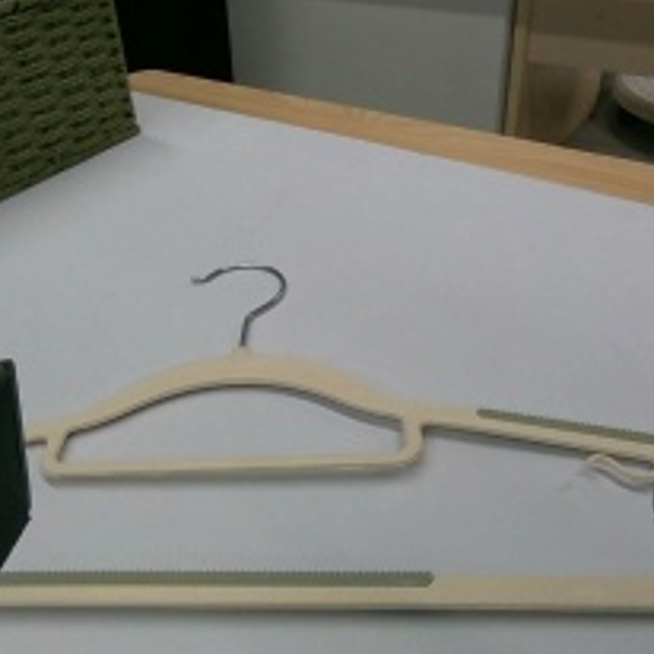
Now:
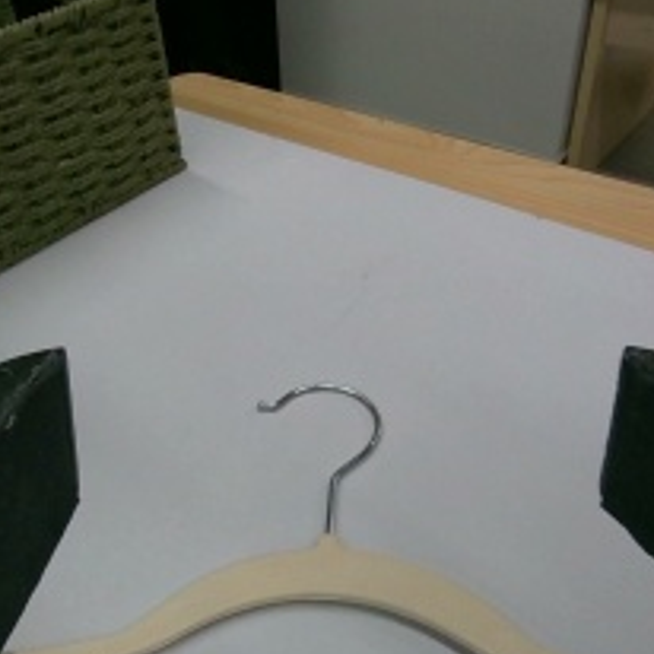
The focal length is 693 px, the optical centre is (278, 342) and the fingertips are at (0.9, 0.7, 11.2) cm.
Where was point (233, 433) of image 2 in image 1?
[171, 296]
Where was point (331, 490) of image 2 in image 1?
[245, 324]
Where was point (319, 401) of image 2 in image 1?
[238, 274]
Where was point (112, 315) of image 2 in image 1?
[74, 233]
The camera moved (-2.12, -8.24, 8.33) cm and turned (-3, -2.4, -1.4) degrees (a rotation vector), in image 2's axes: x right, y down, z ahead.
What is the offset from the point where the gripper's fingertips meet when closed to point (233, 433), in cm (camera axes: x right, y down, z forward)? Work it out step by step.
Match in image 1: (171, 296)
Lens distortion: small
Without the rotation = (171, 296) rotated by (3, 2.4, 1.4) degrees = (202, 257)
Disparity in y = 257 − 433 = -176 px
Pixels from centre = 257 − 342 = -85 px
Depth = (focal length × move down − pixels from centre × move ahead) / disparity = (693 × (-8.24) − (-85) × 8.33) / (-176) = (-5710.32 − (-708.05)) / (-176) = -5002.27 / (-176) = 28.4 cm
Right of the camera = (x − centre x) × depth / focal length = (233 − 278) × 28.4 / 693 = -1.8 cm
Down from the camera = (y − centre y) × depth / focal length = (433 − 342) × 28.4 / 693 = 3.7 cm
From the fingertips = (right, down, depth) − fingertips = (-1.8, 3.7, 28.4) − (0.9, 0.7, 11.2) = (-2.7, 3.0, 17.2) cm
Would closing now pinch that exact spot? no
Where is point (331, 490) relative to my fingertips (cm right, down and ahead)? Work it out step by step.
Match in image 1: (245, 324)
Lens distortion: small
Without the rotation = (245, 324) rotated by (3, 2.4, 1.4) degrees = (275, 287)
Disparity in y = 287 − 490 = -203 px
Pixels from centre = 287 − 342 = -55 px
Depth = (focal length × move down − pixels from centre × move ahead) / disparity = (693 × (-8.24) − (-55) × 8.33) / (-203) = (-5710.32 − (-458.15)) / (-203) = -5252.17 / (-203) = 25.9 cm
Right of the camera = (x − centre x) × depth / focal length = (331 − 278) × 25.9 / 693 = 2.0 cm
Down from the camera = (y − centre y) × depth / focal length = (490 − 342) × 25.9 / 693 = 5.5 cm
From the fingertips = (right, down, depth) − fingertips = (2.0, 5.5, 25.9) − (0.9, 0.7, 11.2) = (1.1, 4.8, 14.7) cm
Would closing now pinch that exact spot? no
